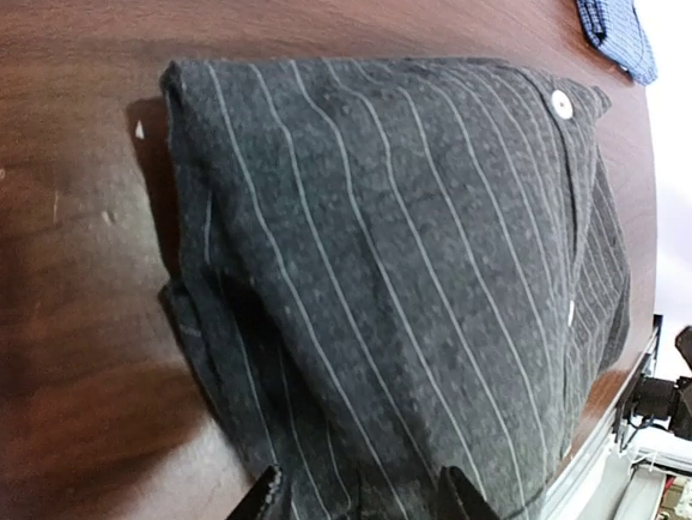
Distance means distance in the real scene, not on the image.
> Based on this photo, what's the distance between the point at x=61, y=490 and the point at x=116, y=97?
They're about 0.108 metres apart.
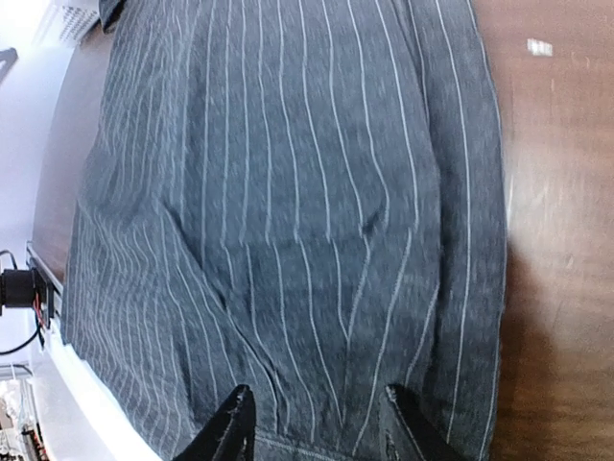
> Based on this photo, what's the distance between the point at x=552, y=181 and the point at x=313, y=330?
They're about 0.092 metres apart.
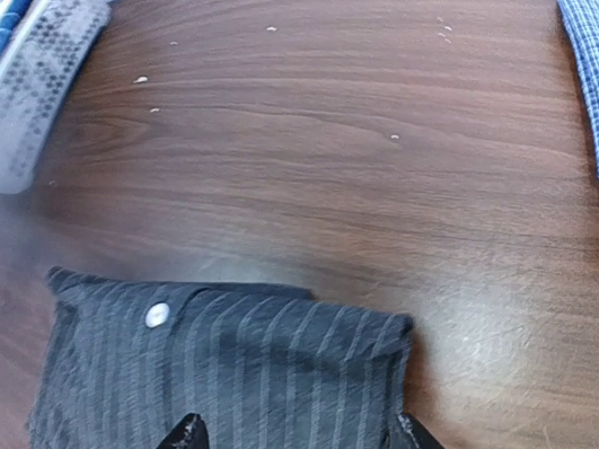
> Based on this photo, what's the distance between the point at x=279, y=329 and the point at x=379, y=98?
They're about 0.159 metres apart.
